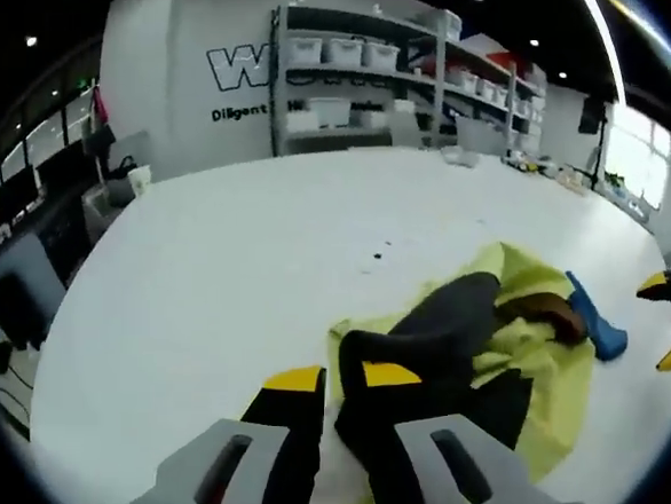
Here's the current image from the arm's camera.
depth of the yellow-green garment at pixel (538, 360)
Depth: 5.3 inches.
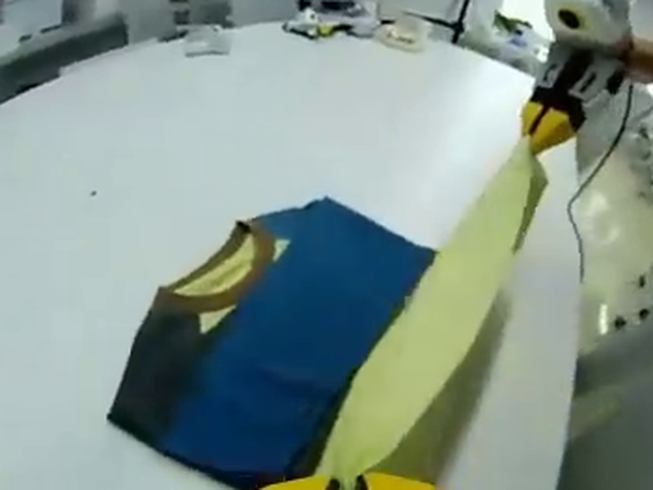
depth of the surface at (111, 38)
Depth: 82.3 inches.
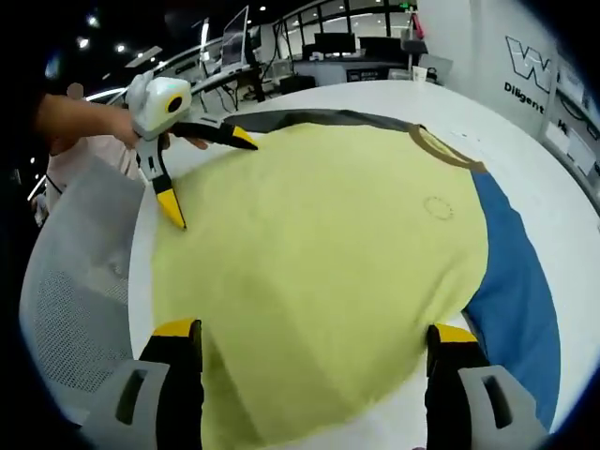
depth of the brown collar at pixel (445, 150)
Depth: 8.8 inches.
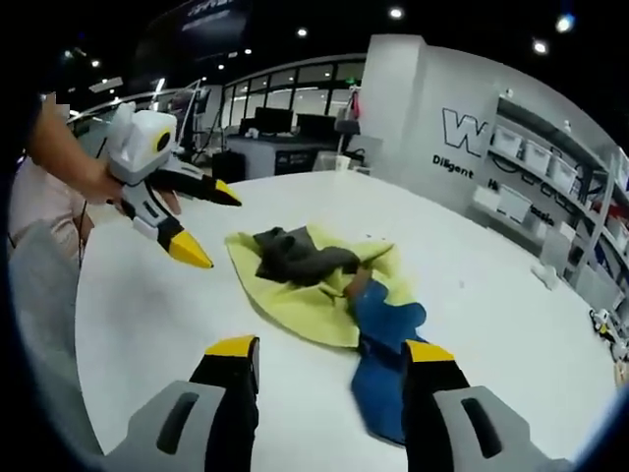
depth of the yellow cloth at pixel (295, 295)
Depth: 10.3 inches.
